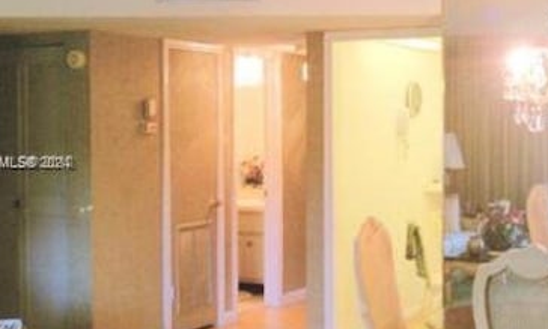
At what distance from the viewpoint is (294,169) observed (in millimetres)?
7624

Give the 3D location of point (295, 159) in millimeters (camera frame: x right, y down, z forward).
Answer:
(175, -36, 7643)

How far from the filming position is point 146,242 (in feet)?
20.3

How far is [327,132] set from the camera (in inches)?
226

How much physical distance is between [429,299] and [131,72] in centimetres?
231

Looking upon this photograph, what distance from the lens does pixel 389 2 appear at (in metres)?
4.86

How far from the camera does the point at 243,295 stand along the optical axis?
8.17m

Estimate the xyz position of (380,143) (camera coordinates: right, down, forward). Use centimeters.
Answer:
(70, -14, 629)

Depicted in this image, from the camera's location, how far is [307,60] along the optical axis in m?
5.76

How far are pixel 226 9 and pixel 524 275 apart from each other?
8.23 ft

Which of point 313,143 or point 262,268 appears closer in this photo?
point 313,143

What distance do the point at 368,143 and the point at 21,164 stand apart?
2.15m

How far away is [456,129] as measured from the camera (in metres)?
4.84

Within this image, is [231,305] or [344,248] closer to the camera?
[344,248]

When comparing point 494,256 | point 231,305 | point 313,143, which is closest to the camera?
point 494,256

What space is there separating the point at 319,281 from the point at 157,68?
5.70 feet

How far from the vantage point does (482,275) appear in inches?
123

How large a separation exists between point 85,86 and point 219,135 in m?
1.35

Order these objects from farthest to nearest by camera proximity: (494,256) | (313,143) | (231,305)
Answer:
(231,305)
(313,143)
(494,256)

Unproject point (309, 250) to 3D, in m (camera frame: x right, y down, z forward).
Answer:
(0.22, 0.52, 5.84)

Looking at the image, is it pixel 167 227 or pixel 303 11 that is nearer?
pixel 303 11

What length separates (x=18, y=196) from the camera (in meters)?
6.04

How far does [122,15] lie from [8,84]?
1.29 metres
